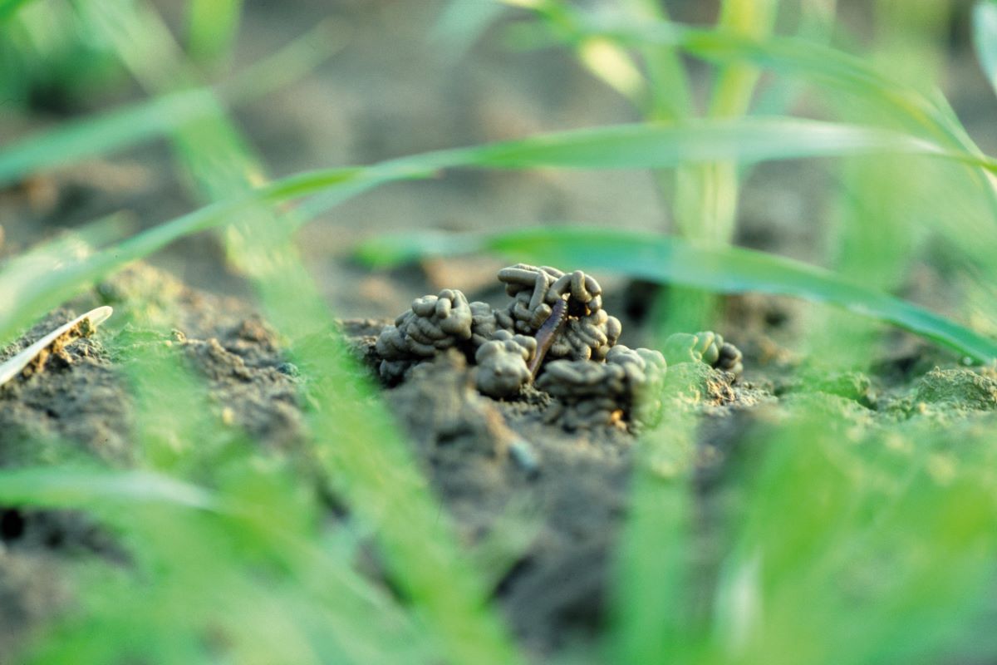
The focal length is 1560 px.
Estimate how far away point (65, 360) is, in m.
0.231
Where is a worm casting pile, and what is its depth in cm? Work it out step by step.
Position in the image: (548, 347)
Edges: (387, 326), (737, 374)
Span in the image = sqrt((737 - 387)^2 + (374 - 326)^2) = 353 px
Real span ≈ 5.3 cm
Depth = focal length * real span / span in the image = 1560 * 5.3 / 353 = 23.4 cm
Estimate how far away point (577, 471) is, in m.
0.204
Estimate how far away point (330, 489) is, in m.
0.201
